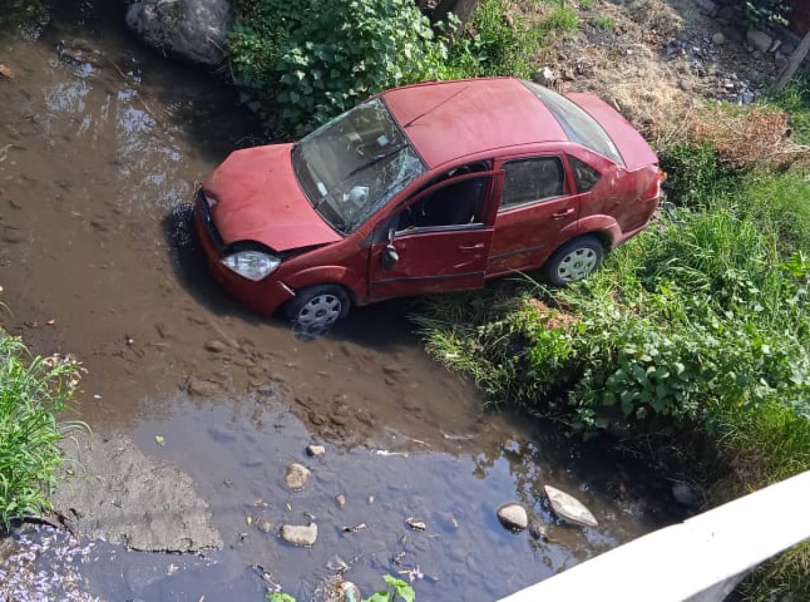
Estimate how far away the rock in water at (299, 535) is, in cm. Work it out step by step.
Opposite edges: (280, 535), (317, 533)
True size ≈ 24.6 cm
Size in the image = √((317 - 280)² + (535 - 533)²) = 37 px
Focal length ≈ 790 px
Depth = focal length × true size / size in the image = 790 × 24.6 / 37 = 525.2 cm
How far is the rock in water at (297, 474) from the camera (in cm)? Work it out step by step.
Opposite edges: (302, 464), (290, 488)
True size ≈ 18.8 cm
Size in the image = √((302 - 290)² + (488 - 464)²) = 27 px
Depth = focal length × true size / size in the image = 790 × 18.8 / 27 = 550.1 cm
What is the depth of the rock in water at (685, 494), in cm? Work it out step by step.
Opposite edges: (684, 482), (684, 506)
True size ≈ 19.5 cm
Size in the image = 506 - 482 = 24 px
Depth = focal length × true size / size in the image = 790 × 19.5 / 24 = 641.9 cm
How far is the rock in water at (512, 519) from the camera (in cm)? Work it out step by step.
Opposite edges: (497, 517), (528, 517)
True size ≈ 23.3 cm
Size in the image = 528 - 497 = 31 px
Depth = focal length × true size / size in the image = 790 × 23.3 / 31 = 593.8 cm
